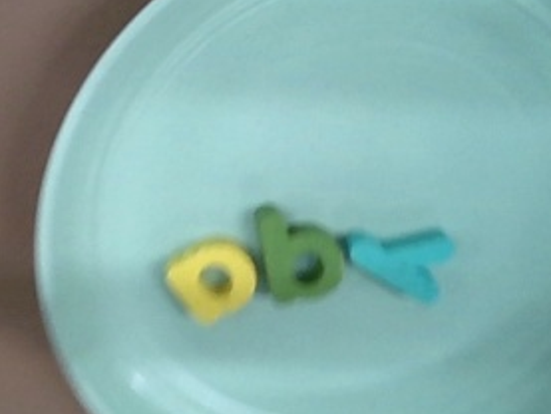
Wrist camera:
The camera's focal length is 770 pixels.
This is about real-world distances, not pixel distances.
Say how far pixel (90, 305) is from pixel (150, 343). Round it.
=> They're about 3 cm apart.
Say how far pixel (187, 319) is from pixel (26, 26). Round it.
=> They're about 11 cm apart.
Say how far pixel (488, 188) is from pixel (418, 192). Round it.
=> They're about 2 cm apart.
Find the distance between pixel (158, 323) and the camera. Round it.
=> It's about 25 cm away.
